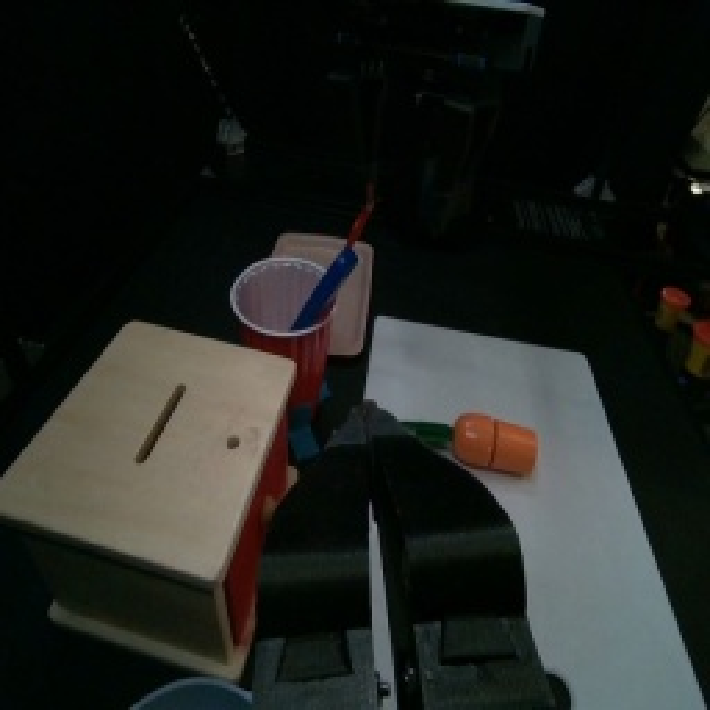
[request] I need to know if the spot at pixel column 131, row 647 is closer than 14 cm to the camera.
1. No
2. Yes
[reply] 1
